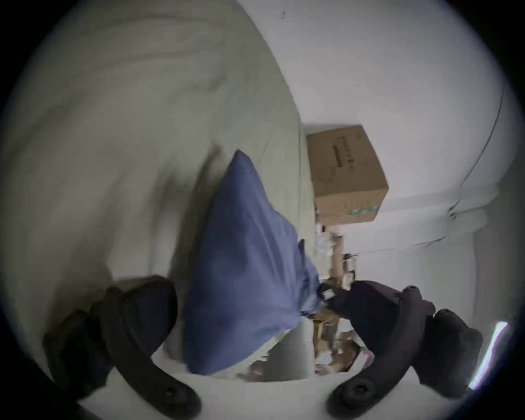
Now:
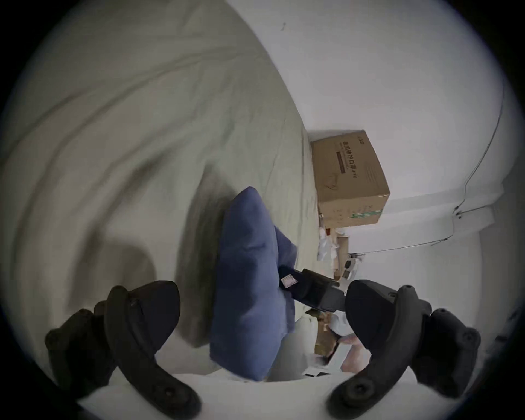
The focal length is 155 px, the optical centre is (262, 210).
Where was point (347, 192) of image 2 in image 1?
[344, 186]
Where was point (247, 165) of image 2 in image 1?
[236, 121]
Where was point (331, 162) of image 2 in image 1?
[328, 155]
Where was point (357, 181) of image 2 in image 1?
[354, 175]
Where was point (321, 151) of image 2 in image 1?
[317, 145]
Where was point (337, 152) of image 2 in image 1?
[334, 146]
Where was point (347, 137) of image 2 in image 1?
[345, 131]
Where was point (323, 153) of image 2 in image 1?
[319, 147]
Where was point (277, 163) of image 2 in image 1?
[273, 137]
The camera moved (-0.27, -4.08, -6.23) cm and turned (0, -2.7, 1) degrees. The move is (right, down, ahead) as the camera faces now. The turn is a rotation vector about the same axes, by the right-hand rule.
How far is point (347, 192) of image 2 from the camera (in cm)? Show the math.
Same point in image 1: (344, 186)
Lens distortion: too large to triangulate
Depth by eye ≈ 89.4 cm
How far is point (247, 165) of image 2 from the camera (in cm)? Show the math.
Same point in image 1: (236, 121)
Lens distortion: too large to triangulate
Depth by eye ≈ 23.7 cm
